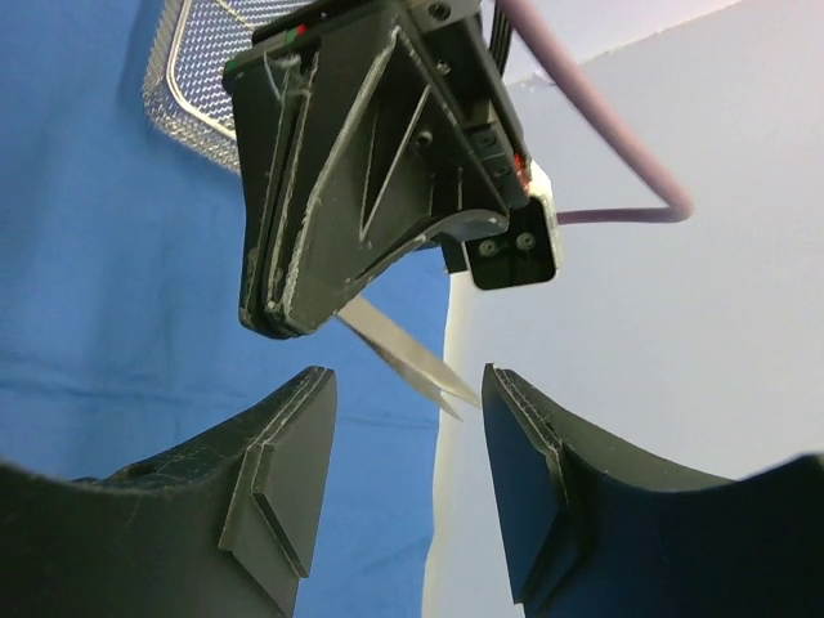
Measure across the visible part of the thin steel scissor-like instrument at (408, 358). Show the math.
True size ≈ 1.3 cm
Opposite edges: (397, 373), (420, 344)
Apparent size = √((420 - 397)² + (373 - 344)²) = 37 px
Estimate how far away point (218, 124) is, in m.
0.42
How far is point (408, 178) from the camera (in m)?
0.16
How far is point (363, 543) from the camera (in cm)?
61.1
